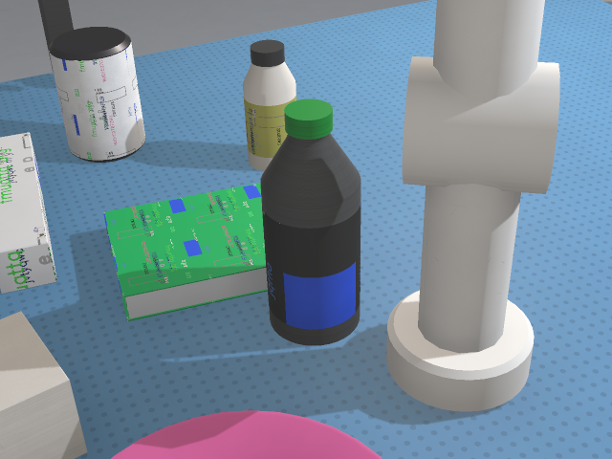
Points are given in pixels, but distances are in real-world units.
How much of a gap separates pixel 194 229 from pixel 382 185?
186 millimetres

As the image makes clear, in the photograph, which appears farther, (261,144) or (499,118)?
(261,144)

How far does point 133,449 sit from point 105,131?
1.252ft

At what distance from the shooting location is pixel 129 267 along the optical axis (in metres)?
0.64

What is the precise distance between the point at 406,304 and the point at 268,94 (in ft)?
0.87

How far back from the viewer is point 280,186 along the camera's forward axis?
0.54m

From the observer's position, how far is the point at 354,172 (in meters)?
0.55

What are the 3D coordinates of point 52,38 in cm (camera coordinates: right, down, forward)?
(-57.4, -43.1, 194.9)

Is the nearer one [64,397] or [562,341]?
[64,397]

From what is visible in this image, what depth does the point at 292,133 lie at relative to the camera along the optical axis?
529 mm

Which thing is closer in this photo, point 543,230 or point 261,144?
point 543,230

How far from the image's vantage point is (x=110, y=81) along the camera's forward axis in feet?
2.55

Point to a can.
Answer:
[98,93]

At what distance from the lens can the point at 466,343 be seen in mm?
531

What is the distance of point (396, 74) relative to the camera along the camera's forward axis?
0.97 m

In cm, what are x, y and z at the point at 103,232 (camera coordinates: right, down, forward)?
(-16.9, 0.3, 72.2)

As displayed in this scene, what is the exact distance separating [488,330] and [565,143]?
14.01 inches

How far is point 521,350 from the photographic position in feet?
1.76
